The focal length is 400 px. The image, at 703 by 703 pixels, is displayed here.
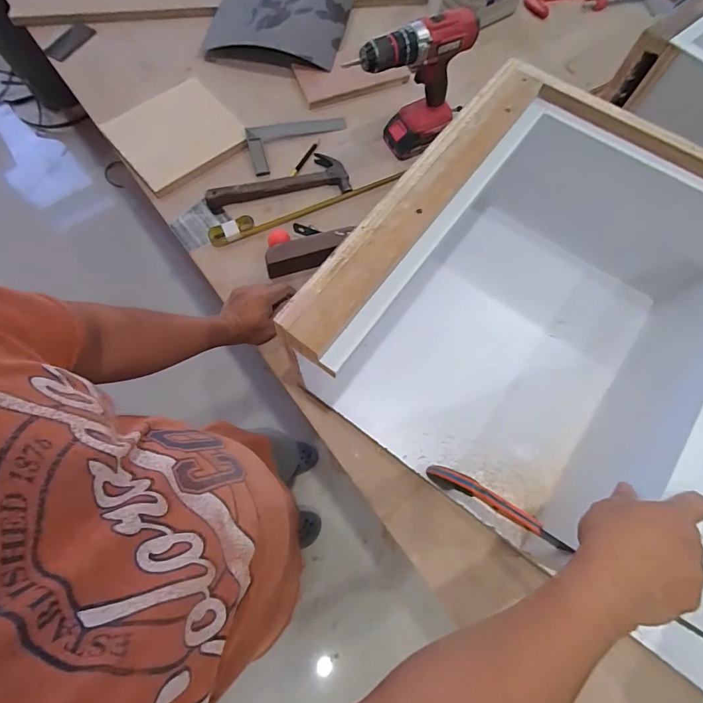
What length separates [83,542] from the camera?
0.236 metres

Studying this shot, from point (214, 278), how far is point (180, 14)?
2.429 feet

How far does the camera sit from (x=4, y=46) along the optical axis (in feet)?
5.468

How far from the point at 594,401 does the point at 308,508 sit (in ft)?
3.156

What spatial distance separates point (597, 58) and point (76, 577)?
1.416 m

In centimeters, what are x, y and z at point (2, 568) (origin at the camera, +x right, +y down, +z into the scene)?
(-16.8, 10.4, 19.2)

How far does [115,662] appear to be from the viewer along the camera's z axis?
20.5 centimetres

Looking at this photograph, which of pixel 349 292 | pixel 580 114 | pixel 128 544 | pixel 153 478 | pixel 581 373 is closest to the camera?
pixel 128 544

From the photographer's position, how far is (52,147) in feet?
7.126

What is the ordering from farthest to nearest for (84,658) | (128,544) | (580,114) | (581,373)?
(581,373) → (580,114) → (128,544) → (84,658)

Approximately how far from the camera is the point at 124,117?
802mm

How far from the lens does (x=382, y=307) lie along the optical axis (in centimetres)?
42.7

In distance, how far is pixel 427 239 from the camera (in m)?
0.442

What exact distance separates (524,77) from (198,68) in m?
0.737

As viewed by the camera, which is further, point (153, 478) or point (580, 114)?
point (580, 114)

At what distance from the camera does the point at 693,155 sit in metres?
0.485

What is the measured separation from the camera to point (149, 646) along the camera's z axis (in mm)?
225

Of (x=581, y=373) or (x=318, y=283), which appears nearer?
(x=318, y=283)

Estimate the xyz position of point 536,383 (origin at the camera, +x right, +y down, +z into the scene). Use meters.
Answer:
(0.287, 0.050, 0.628)

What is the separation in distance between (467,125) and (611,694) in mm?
725

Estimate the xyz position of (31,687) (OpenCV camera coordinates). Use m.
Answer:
(-0.139, 0.146, 0.175)

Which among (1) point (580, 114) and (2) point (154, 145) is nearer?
(1) point (580, 114)

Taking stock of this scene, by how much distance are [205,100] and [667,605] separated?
1018 millimetres
